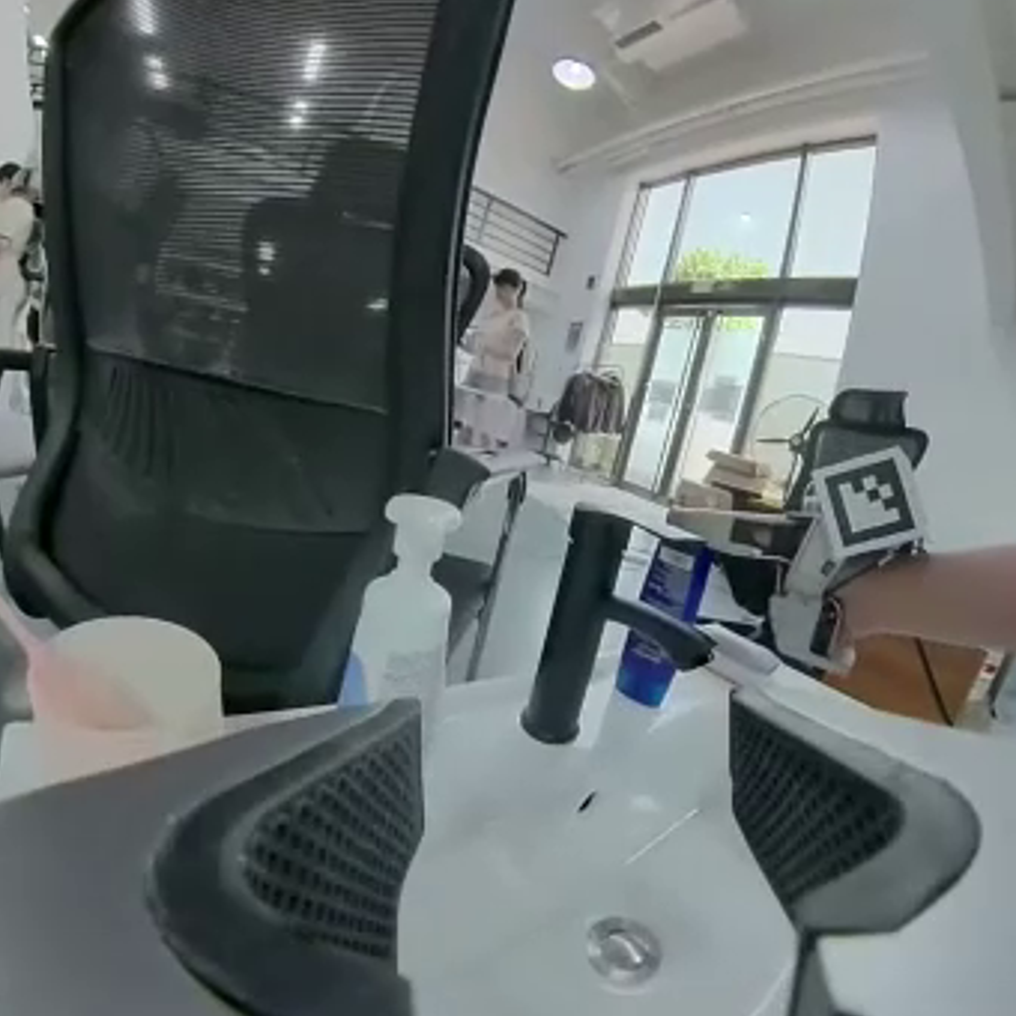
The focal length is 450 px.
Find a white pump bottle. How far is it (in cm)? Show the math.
Position in the image: (410, 596)
Edges: (363, 599), (449, 607)
Size in pixels = √((449 - 363)² + (607 - 599)²) = 86 px
Real size ≈ 4.5 cm
Distance = focal length × real size / size in pixels = 450 × 4.5 / 86 = 23.5 cm
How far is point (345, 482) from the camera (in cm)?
31.0
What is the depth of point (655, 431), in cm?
519.1
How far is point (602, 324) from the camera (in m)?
5.820
